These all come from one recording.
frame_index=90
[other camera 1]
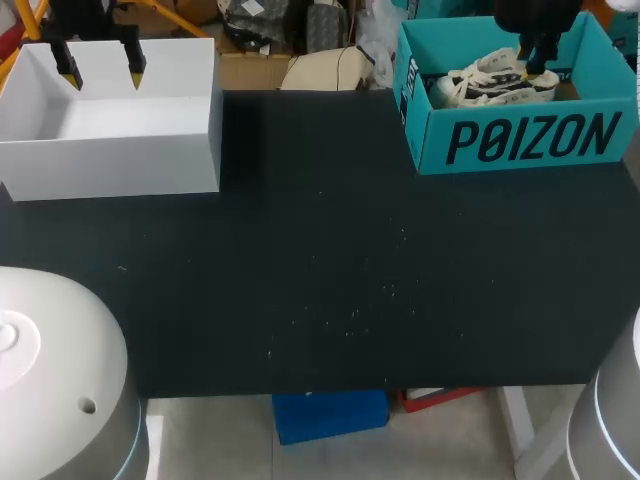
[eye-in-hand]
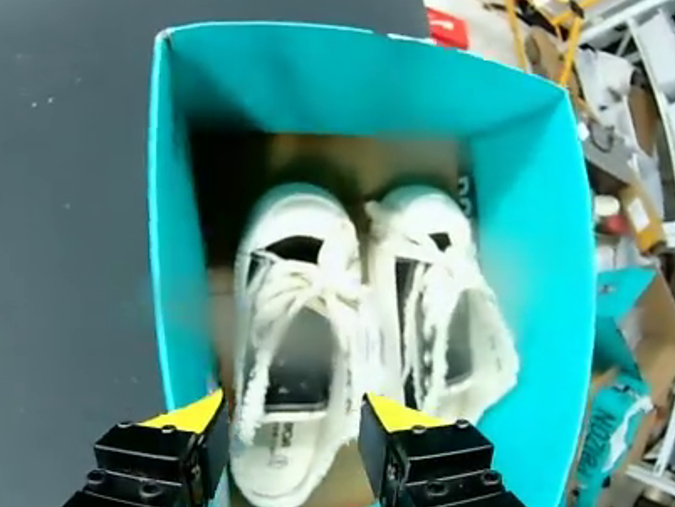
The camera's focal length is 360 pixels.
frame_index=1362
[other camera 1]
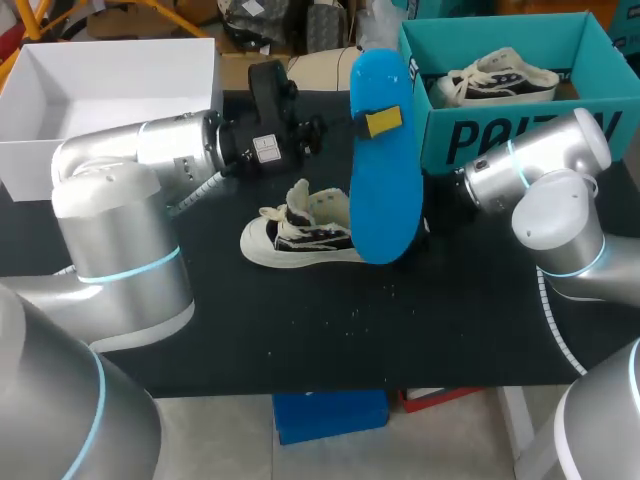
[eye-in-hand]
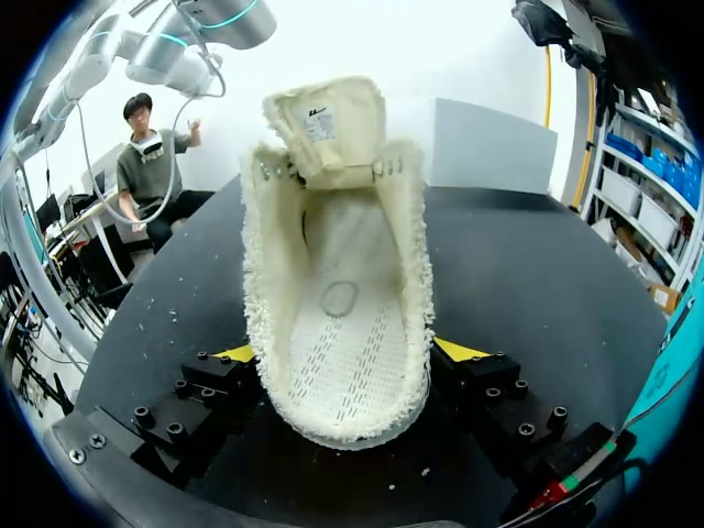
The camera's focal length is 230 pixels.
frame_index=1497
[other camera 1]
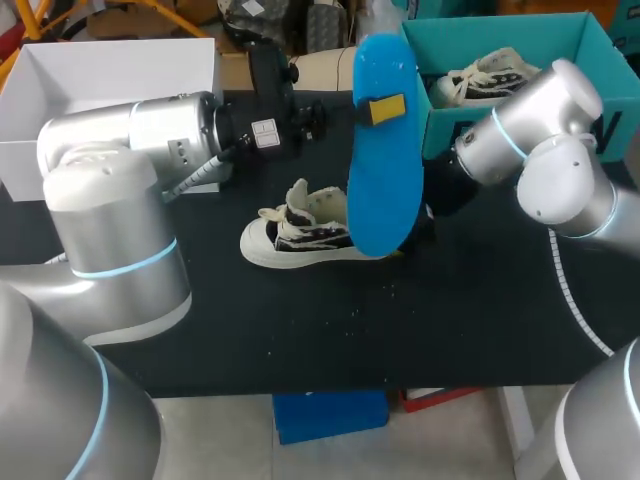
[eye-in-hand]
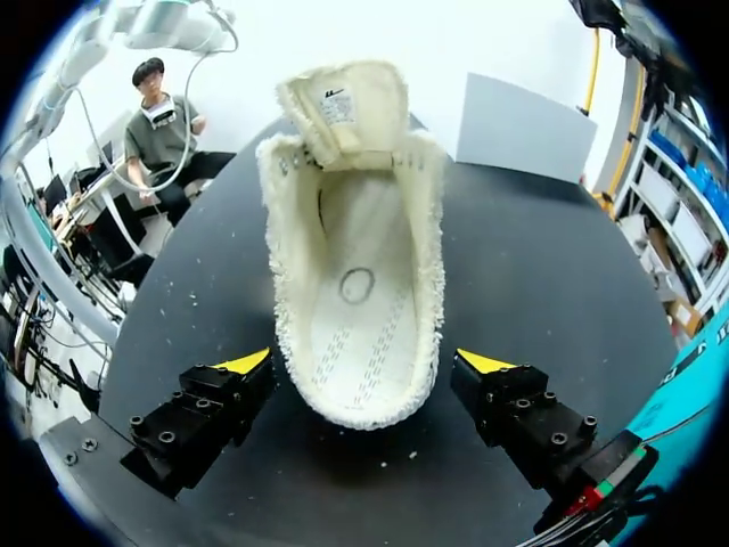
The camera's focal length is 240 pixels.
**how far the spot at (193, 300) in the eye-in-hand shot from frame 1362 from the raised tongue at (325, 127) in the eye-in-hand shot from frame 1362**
Roughly 17.0 cm.

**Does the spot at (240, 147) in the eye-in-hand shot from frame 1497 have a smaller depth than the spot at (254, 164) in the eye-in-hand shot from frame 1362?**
No.

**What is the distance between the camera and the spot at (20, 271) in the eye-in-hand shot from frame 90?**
Roughly 22.1 cm.

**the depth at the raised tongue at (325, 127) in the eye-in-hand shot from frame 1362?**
Roughly 14.7 cm.

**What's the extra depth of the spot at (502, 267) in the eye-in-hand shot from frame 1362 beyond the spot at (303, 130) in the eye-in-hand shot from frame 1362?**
Roughly 3.3 cm.

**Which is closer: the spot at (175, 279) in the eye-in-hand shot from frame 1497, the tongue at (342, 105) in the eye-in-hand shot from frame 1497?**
The tongue at (342, 105) in the eye-in-hand shot from frame 1497.

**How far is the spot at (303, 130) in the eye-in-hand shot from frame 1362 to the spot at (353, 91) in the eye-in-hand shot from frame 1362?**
Roughly 4.5 cm.

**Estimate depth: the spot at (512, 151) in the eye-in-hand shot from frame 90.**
Roughly 28.4 cm.

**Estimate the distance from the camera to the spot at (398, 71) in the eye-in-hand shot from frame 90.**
Roughly 20.4 cm.

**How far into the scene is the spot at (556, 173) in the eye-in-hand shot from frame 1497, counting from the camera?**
Roughly 30.5 cm.

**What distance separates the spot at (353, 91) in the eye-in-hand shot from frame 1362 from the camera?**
Roughly 12.9 cm.

